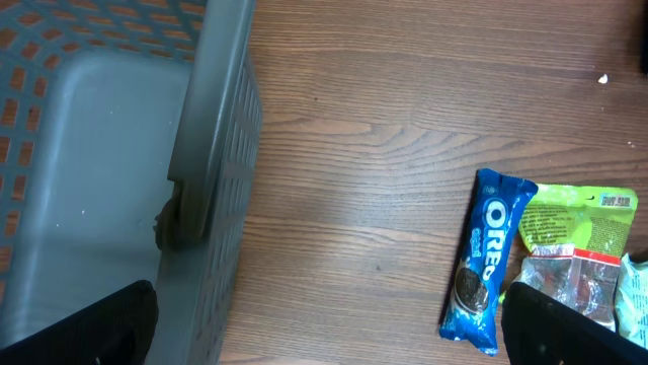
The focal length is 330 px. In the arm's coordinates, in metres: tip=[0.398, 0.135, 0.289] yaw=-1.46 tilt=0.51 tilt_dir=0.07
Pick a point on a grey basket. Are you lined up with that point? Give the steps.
Grey basket: pixel (132, 104)
Where the gripper would land: (319, 225)
Gap right in the image ≈ -0.220 m
Gap up in the image ≈ 0.138 m
Image right, in the arm's axes = (cos(yaw), sin(yaw)) = (cos(-1.46), sin(-1.46)) = (0.111, -0.994)
Image up, in the arm's axes = (-sin(yaw), cos(yaw)) = (0.994, 0.111)
Move = gap right · image right + gap up · image up = -0.220 · (0.111, -0.994) + 0.138 · (0.994, 0.111) = (0.113, 0.234) m
Target = tip + move = (0.398, 0.135) + (0.113, 0.234) = (0.511, 0.369) m
Distance to move = √(0.113² + 0.234²) = 0.260 m
Lined up (within 0.02 m)? 0.260 ≥ 0.02, so no
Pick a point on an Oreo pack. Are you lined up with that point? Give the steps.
Oreo pack: pixel (504, 192)
Where the gripper would land: (319, 225)
Gap right in the image ≈ 0.207 m
Gap up in the image ≈ 0.039 m
Image right, in the arm's axes = (cos(yaw), sin(yaw)) = (cos(-1.46), sin(-1.46)) = (0.111, -0.994)
Image up, in the arm's axes = (-sin(yaw), cos(yaw)) = (0.994, 0.111)
Move = gap right · image right + gap up · image up = 0.207 · (0.111, -0.994) + 0.039 · (0.994, 0.111) = (0.062, -0.201) m
Target = tip + move = (0.398, 0.135) + (0.062, -0.201) = (0.460, -0.066) m
Distance to move = √(0.062² + (-0.201)²) = 0.210 m
Lined up (within 0.02 m)? 0.210 ≥ 0.02, so no
